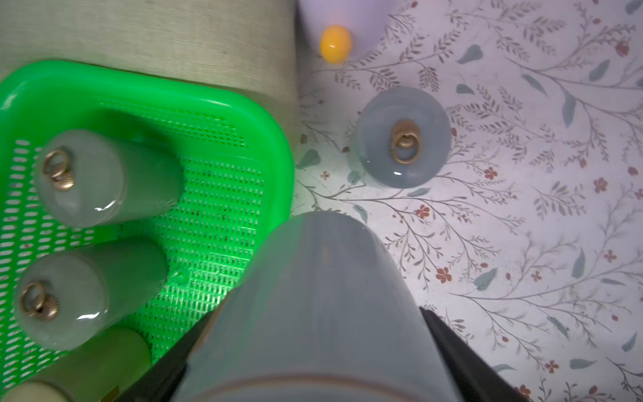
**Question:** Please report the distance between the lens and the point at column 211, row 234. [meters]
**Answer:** 0.282 meters

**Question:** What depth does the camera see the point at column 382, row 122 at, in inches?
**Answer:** 7.3 inches

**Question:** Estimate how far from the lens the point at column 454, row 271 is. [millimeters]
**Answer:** 275 millimeters

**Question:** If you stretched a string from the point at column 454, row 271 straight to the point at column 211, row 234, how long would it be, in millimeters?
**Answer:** 304 millimeters

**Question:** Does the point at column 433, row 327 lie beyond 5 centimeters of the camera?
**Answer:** Yes

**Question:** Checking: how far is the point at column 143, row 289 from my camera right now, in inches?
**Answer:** 9.5 inches

